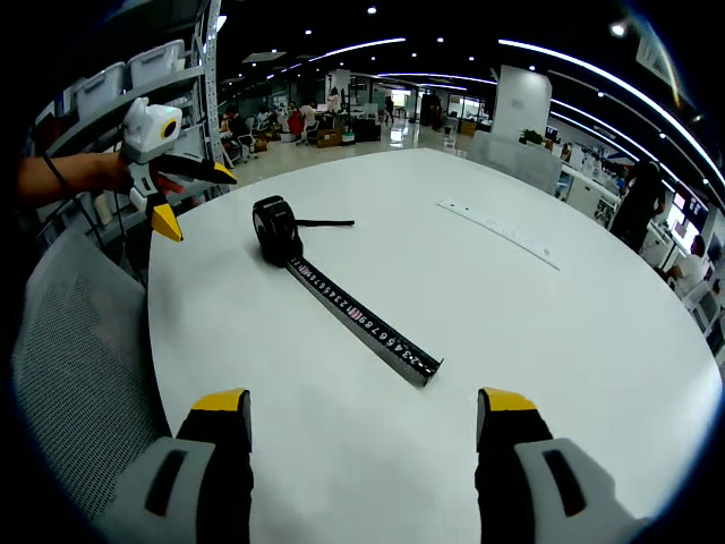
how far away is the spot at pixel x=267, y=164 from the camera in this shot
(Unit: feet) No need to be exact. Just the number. 11
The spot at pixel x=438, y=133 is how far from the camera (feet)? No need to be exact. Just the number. 15
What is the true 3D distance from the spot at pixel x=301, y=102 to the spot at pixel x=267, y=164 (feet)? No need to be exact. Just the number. 9
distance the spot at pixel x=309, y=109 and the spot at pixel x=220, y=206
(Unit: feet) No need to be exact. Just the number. 16
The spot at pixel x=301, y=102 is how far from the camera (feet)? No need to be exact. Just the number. 15
